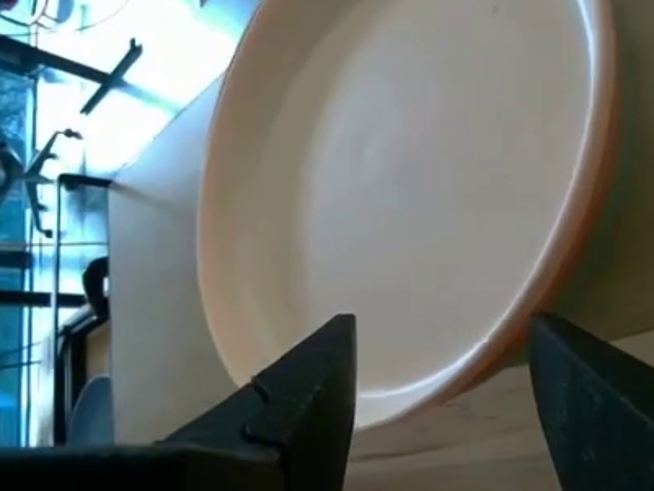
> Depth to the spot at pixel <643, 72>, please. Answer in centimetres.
approximately 14.0 cm
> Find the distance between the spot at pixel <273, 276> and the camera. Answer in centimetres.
approximately 23.1 cm
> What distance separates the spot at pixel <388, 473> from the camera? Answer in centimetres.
approximately 37.0 cm
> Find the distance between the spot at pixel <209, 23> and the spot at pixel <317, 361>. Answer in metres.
approximately 2.724 m
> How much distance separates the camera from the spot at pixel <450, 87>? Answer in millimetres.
approximately 185 mm
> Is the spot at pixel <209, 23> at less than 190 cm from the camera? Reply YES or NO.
NO
